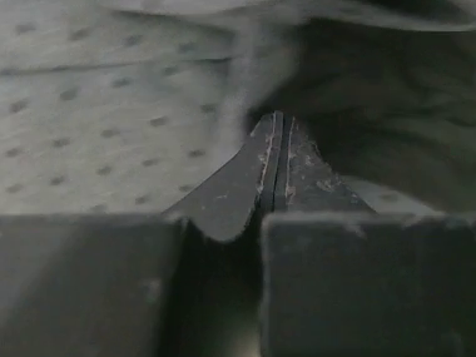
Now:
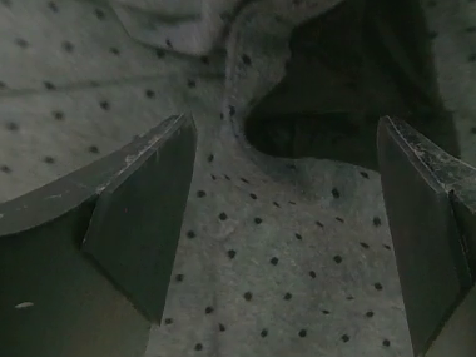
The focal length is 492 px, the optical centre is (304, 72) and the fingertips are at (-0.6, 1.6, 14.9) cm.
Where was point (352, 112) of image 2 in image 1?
[368, 105]
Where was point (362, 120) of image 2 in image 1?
[380, 116]
